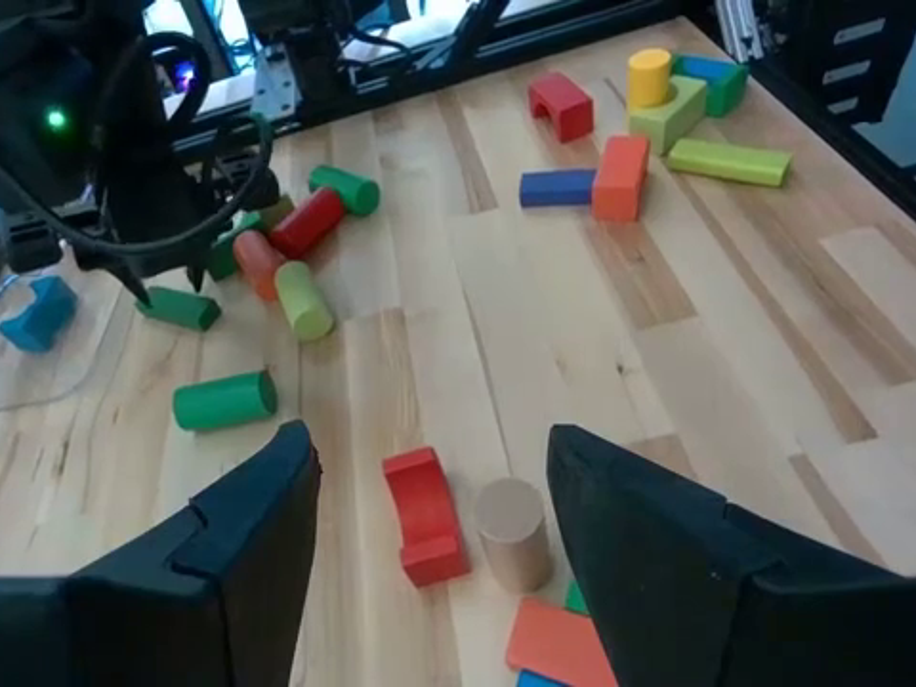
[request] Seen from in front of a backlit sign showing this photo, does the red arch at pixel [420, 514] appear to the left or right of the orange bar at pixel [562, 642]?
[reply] Left
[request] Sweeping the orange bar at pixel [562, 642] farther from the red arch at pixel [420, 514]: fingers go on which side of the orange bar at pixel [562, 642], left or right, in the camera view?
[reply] Left
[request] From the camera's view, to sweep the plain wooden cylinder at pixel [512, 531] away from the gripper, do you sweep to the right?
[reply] Yes
